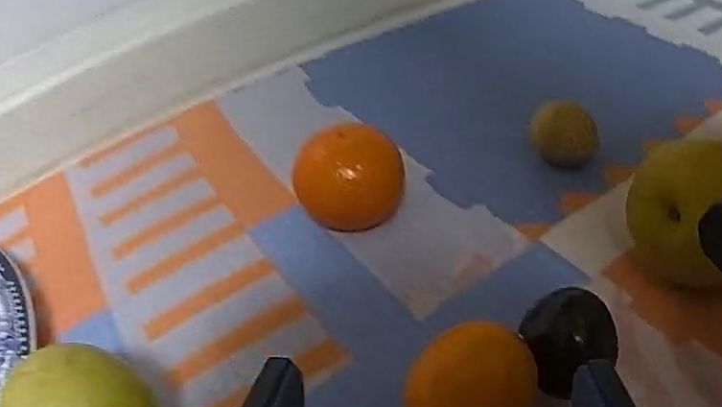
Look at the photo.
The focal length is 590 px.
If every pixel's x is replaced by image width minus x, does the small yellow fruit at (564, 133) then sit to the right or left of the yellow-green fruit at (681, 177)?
right
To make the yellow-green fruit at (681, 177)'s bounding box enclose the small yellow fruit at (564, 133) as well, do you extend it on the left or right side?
left
